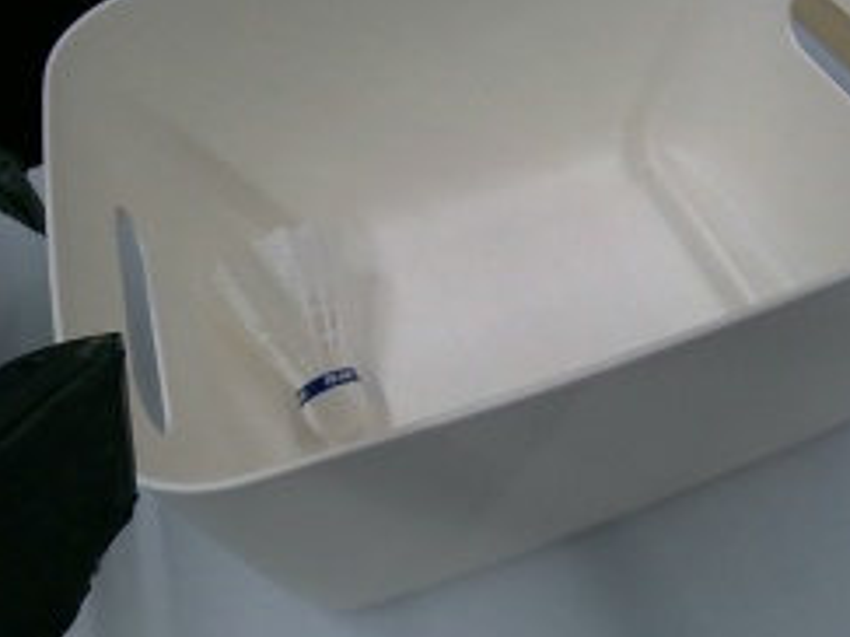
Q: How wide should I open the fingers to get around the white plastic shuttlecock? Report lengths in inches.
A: 2
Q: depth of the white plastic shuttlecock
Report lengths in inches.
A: 13
